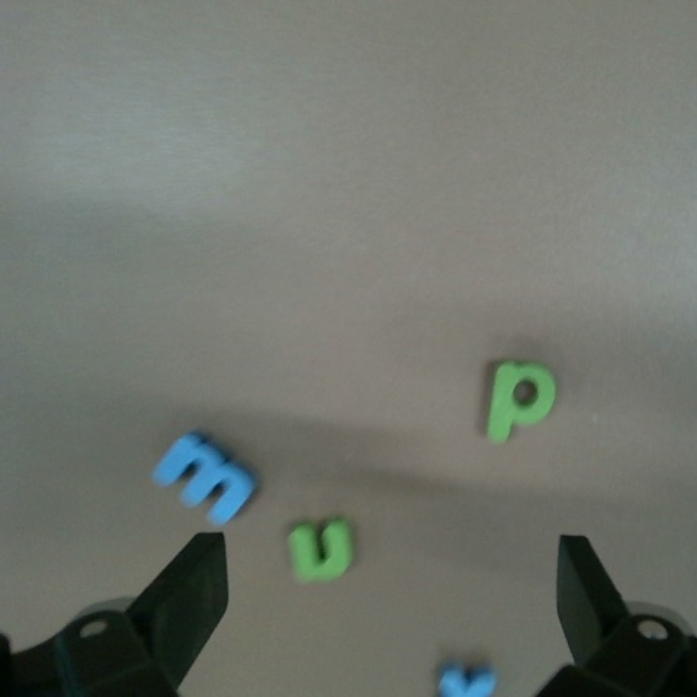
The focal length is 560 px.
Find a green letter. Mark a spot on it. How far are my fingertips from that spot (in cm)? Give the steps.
Where the fingertips would meet: pixel (391, 567), depth: about 16.4 cm
Green letter: pixel (511, 410), depth: about 22.4 cm
Forward = object depth - fingertip depth = 22.4 - 16.4 = 6.0 cm
Right of the fingertips: about 4.4 cm
Down from the fingertips: about -4.0 cm
Total distance = sqrt(forward^2 + right^2 + down^2) = sqrt(6.0^2 + 4.4^2 + (-4.0)^2) = 8.4 cm
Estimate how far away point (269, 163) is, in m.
0.213
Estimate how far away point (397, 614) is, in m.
0.249
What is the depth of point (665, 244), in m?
0.218
